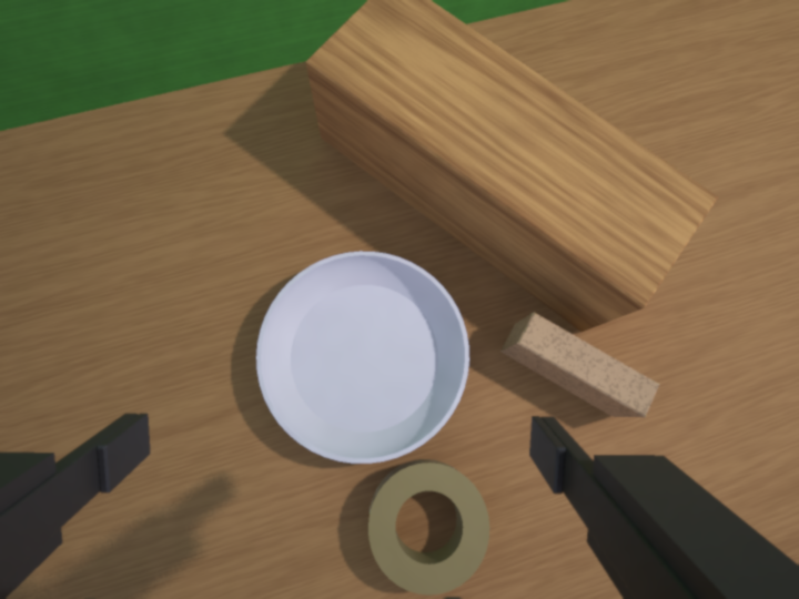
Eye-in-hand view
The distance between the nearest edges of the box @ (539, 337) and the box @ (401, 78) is 15 mm.
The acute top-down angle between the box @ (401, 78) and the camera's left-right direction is 38 deg.
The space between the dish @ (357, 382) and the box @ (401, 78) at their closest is 33 mm.
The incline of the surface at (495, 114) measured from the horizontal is 0 deg.
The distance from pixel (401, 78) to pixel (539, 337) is 141 mm.
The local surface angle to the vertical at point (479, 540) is 90 deg.
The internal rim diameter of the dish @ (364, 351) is 103 mm.
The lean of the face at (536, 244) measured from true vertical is 0 deg.
